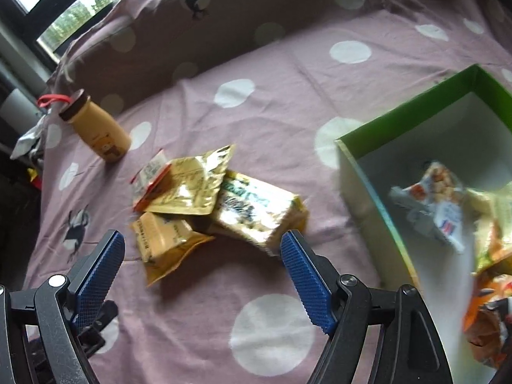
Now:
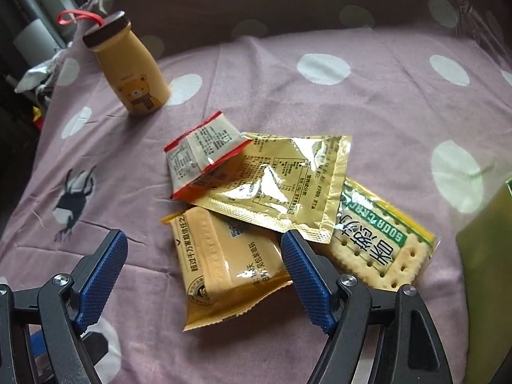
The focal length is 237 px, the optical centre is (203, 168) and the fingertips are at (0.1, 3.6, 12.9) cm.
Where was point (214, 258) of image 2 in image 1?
[156, 239]
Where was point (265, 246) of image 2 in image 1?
[180, 224]
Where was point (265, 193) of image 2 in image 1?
[180, 194]
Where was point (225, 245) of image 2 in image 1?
[161, 229]
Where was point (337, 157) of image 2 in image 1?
[223, 161]
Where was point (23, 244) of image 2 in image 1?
[45, 272]
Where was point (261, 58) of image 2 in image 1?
[188, 98]
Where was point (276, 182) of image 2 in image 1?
[186, 187]
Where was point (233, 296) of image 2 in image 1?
[168, 258]
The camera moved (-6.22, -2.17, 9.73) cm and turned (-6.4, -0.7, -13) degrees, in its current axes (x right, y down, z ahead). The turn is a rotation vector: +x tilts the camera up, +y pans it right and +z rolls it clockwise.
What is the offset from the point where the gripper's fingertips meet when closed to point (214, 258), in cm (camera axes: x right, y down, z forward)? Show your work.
In image 1: (156, 239)
Lens distortion: small
With the camera's turn undone = (156, 239) rotated by (6.4, 0.7, 13) degrees = (149, 199)
Parallax in x = 149 - 214 = -65 px
Pixels from centre = 149 - 203 = -54 px
Depth = (focal length · move right - pixels from centre · move ahead) / parallax = (237 · (-6.22) - (-54) · 9.73) / (-65) = (-1474.14 - (-525.42)) / (-65) = -948.72 / (-65) = 14.6 cm
Right of the camera ≈ 0.7 cm
Down from the camera ≈ 5.8 cm
From the fingertips = (right, down, depth) - fingertips = (0.7, 5.8, 14.6) - (0.1, 3.6, 12.9) = (0.6, 2.2, 1.7) cm
Is that point where the fingertips would close? no
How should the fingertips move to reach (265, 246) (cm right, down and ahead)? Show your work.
In image 1: (180, 224)
Lens distortion: small
With the camera's turn undone = (180, 224) rotated by (6.4, 0.7, 13) degrees = (174, 191)
Parallax in x = 174 - 265 = -91 px
Pixels from centre = 174 - 203 = -29 px
Depth = (focal length · move right - pixels from centre · move ahead) / parallax = (237 · (-6.22) - (-29) · 9.73) / (-91) = (-1474.14 - (-282.17)) / (-91) = -1191.97 / (-91) = 13.1 cm
Right of the camera ≈ 3.6 cm
Down from the camera ≈ 4.6 cm
From the fingertips = (right, down, depth) - fingertips = (3.6, 4.6, 13.1) - (0.1, 3.6, 12.9) = (3.5, 1.0, 0.2) cm
Is that point where the fingertips would close? maybe
